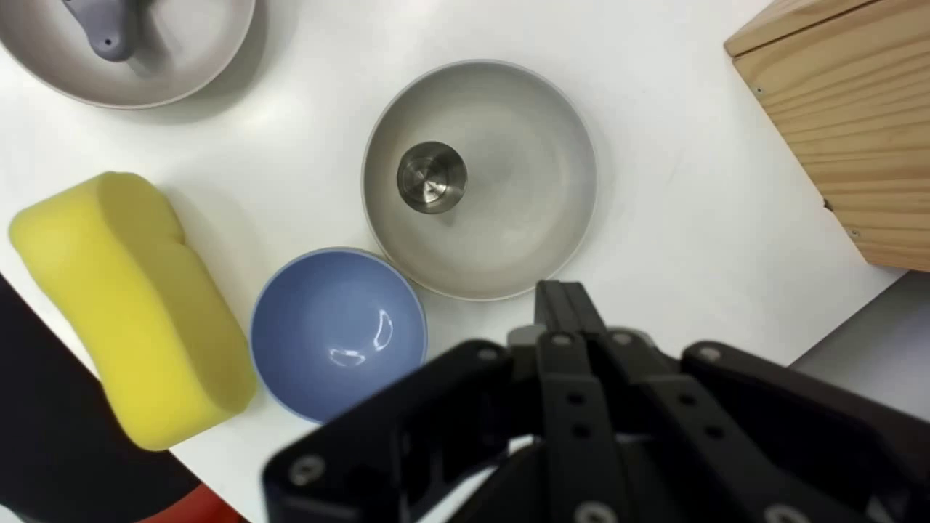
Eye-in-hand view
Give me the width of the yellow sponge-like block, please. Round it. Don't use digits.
twelve centimetres
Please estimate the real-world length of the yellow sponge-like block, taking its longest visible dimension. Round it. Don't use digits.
twenty-one centimetres
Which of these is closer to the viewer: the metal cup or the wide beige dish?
the metal cup
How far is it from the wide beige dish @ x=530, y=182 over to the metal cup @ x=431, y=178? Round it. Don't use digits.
thirteen centimetres
